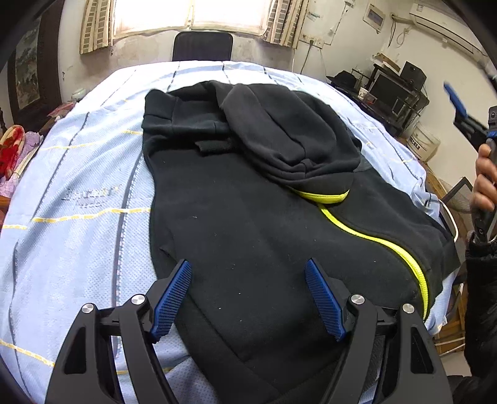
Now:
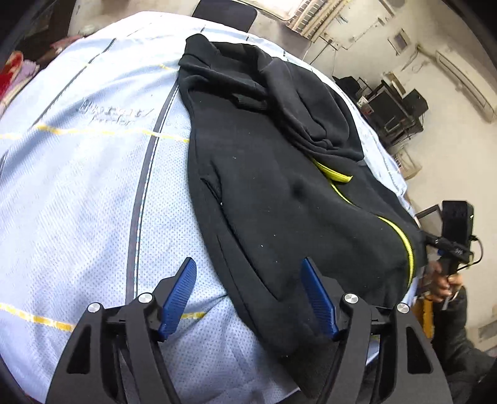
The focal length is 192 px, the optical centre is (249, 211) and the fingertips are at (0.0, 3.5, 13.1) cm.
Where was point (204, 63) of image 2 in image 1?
[163, 119]
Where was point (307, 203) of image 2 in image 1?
[283, 248]
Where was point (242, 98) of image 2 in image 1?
[204, 145]
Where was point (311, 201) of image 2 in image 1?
[287, 246]
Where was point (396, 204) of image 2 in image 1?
[409, 207]
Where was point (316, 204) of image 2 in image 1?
[294, 247]
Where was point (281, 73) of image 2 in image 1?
[242, 101]
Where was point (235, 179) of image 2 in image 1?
[193, 242]
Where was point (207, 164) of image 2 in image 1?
[165, 233]
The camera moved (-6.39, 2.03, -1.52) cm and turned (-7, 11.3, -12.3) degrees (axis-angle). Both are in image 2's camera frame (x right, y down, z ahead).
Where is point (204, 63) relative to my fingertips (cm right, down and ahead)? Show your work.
Match in image 1: (163, 119)
Lens distortion: significant, but it mostly cancels in the depth
Corrected for the turn = (163, 119) rotated by (7, -11.3, 12.3) degrees = (133, 51)
Disparity in x = 133 - 204 = -71 px
Pixels from centre = 133 - 249 = -116 px
Depth = (focal length * move right - pixels from centre * move ahead) / disparity = (192 * (-6.39) - (-116) * (-1.52)) / (-71) = (-1226.88 - 176.32) / (-71) = -1403.2 / (-71) = 19.8 cm
Right of the camera ~ -6.2 cm
Down from the camera ~ -20.1 cm
Offset = (right, down, depth) - fingertips = (-6.2, -20.1, 19.8) - (0.0, 3.5, 13.1) = (-6.2, -23.6, 6.7) cm
Between the fingers? no
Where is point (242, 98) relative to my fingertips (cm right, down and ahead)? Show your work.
Match in image 1: (204, 145)
Lens distortion: significant, but it mostly cancels in the depth
Corrected for the turn = (204, 145) rotated by (7, -11.3, 12.3) degrees = (178, 99)
Disparity in x = 178 - 242 = -64 px
Pixels from centre = 178 - 249 = -71 px
Depth = (focal length * move right - pixels from centre * move ahead) / disparity = (192 * (-6.39) - (-71) * (-1.52)) / (-64) = (-1226.88 - 107.92) / (-64) = -1334.8 / (-64) = 20.9 cm
Right of the camera ~ -0.8 cm
Down from the camera ~ -14.0 cm
Offset = (right, down, depth) - fingertips = (-0.8, -14.0, 20.9) - (0.0, 3.5, 13.1) = (-0.8, -17.5, 7.8) cm
Between the fingers? no
